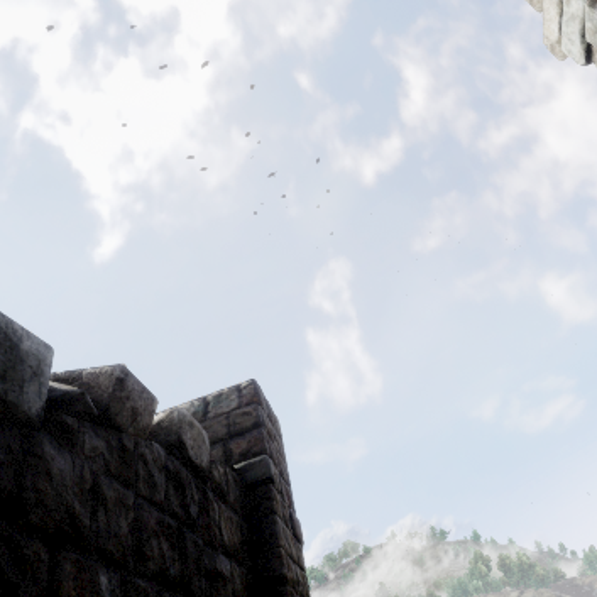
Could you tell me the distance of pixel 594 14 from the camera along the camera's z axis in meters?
3.82

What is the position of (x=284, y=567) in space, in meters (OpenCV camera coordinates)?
(-0.08, 2.67, 5.83)

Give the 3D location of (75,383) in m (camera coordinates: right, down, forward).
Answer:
(-1.42, 0.52, 3.85)

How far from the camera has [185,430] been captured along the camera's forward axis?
4.84 metres

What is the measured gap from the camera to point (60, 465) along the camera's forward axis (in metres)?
3.02

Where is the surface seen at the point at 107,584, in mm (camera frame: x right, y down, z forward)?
(-964, 1470, 3158)

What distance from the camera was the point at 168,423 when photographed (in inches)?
191

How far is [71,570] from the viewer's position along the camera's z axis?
2892 mm

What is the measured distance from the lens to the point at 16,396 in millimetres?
2763

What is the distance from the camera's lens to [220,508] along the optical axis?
531cm

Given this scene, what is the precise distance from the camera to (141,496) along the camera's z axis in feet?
12.5

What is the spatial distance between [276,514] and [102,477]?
314 cm

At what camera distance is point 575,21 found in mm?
4161

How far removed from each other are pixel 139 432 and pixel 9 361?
1.46 meters

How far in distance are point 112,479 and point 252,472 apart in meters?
3.00
